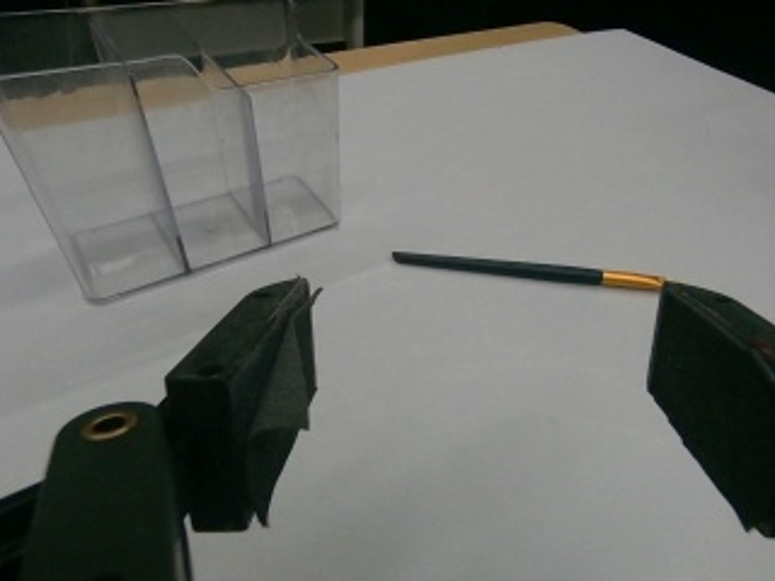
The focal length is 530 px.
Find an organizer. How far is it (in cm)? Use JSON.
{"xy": [161, 102], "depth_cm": 19.7}
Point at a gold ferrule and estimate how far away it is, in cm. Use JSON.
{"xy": [621, 279], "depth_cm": 27.3}
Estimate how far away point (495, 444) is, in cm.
20.0
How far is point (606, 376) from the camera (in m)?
0.231
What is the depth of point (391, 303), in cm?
25.1
